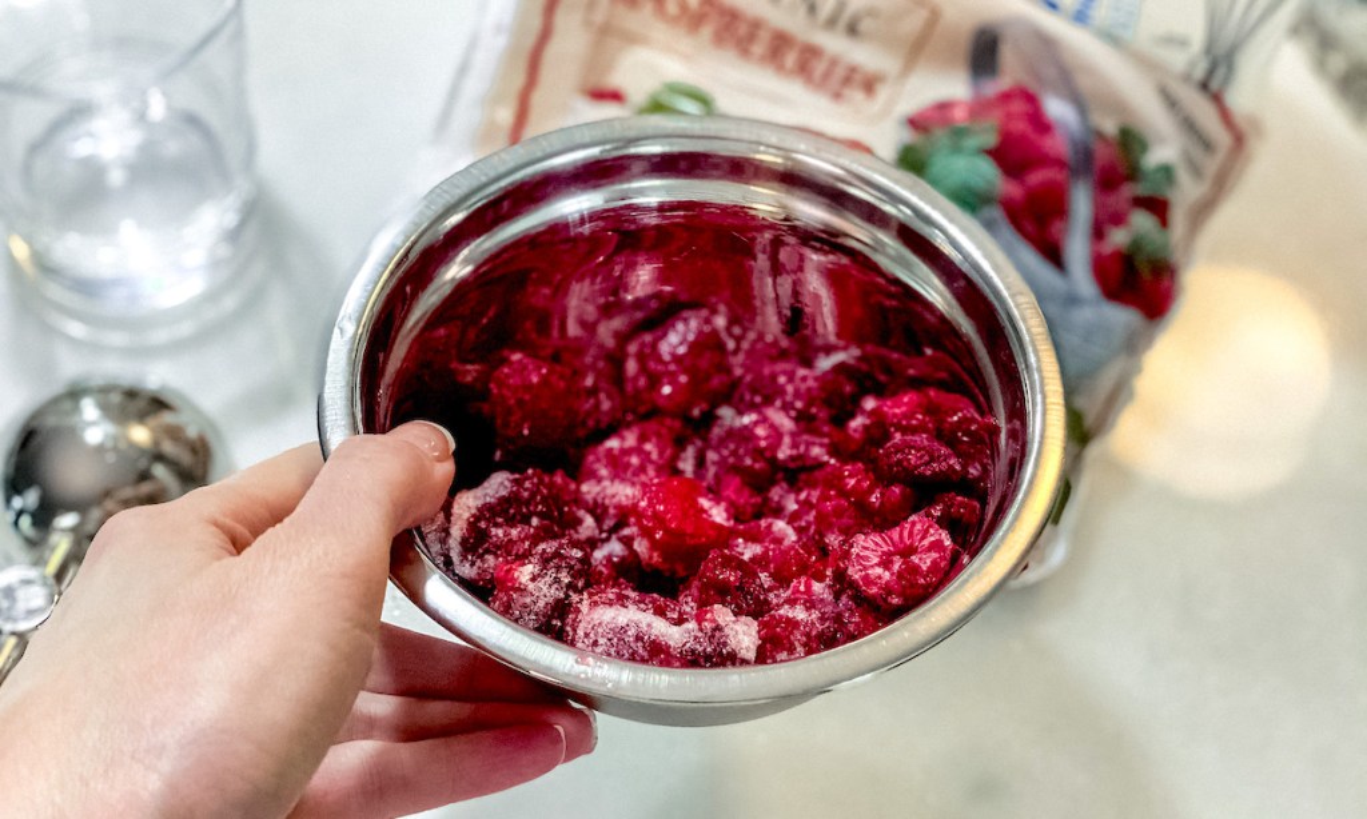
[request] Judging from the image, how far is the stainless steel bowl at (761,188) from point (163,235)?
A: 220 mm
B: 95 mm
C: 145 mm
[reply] A
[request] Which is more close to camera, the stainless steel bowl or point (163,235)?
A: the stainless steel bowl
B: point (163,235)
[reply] A
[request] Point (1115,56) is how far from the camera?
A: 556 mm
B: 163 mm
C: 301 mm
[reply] A
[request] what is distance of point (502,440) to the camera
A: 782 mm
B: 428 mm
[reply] B
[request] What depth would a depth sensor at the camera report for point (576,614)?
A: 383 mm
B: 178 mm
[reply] A
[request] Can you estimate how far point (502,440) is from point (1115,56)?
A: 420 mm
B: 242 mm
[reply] B
